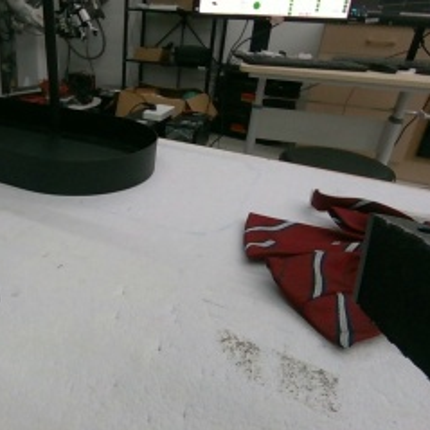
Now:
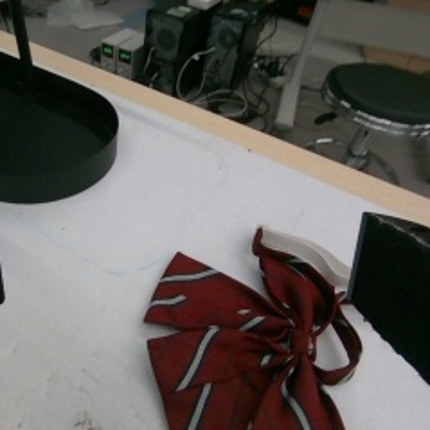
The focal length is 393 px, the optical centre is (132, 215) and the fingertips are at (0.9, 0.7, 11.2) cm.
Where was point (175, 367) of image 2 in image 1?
[302, 281]
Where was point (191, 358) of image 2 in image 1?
[313, 274]
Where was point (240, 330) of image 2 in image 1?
[345, 251]
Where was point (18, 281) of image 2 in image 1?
[103, 244]
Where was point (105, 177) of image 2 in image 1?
[150, 178]
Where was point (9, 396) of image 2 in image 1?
[137, 326]
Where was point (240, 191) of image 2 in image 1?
[277, 180]
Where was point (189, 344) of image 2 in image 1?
[305, 264]
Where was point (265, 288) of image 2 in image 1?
[342, 228]
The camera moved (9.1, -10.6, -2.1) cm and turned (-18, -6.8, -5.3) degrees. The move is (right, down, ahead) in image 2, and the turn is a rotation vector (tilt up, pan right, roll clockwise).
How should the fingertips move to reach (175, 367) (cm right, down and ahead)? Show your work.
In image 1: (302, 281)
Lens distortion: small
Corrected for the turn = (302, 281) rotated by (18, 6.8, 5.3) degrees = (357, 175)
Disparity in y = 175 - 367 = -192 px
Pixels from centre = 175 - 215 = -40 px
Depth = (focal length * move down - pixels from centre * move ahead) / disparity = (393 * (-10.6) - (-40) * (-2.1)) / (-192) = (-4165.8 - 84) / (-192) = -4249.8 / (-192) = 22.1 cm
Right of the camera = (x - centre x) * depth / focal length = (175 - 132) * 22.1 / 393 = 2.4 cm
Down from the camera = (y - centre y) * depth / focal length = (367 - 215) * 22.1 / 393 = 8.5 cm
From the fingertips = (right, down, depth) - fingertips = (2.4, 8.5, 22.1) - (0.9, 0.7, 11.2) = (1.5, 7.8, 10.9) cm
Between the fingers? no
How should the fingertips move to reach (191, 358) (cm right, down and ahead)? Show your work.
In image 1: (313, 274)
Lens distortion: small
Corrected for the turn = (313, 274) rotated by (18, 6.8, 5.3) degrees = (371, 169)
Disparity in y = 169 - 358 = -189 px
Pixels from centre = 169 - 215 = -46 px
Depth = (focal length * move down - pixels from centre * move ahead) / disparity = (393 * (-10.6) - (-46) * (-2.1)) / (-189) = (-4165.8 - 96.6) / (-189) = -4262.4 / (-189) = 22.6 cm
Right of the camera = (x - centre x) * depth / focal length = (191 - 132) * 22.6 / 393 = 3.4 cm
Down from the camera = (y - centre y) * depth / focal length = (358 - 215) * 22.6 / 393 = 8.2 cm
From the fingertips = (right, down, depth) - fingertips = (3.4, 8.2, 22.6) - (0.9, 0.7, 11.2) = (2.5, 7.5, 11.4) cm
Between the fingers? no
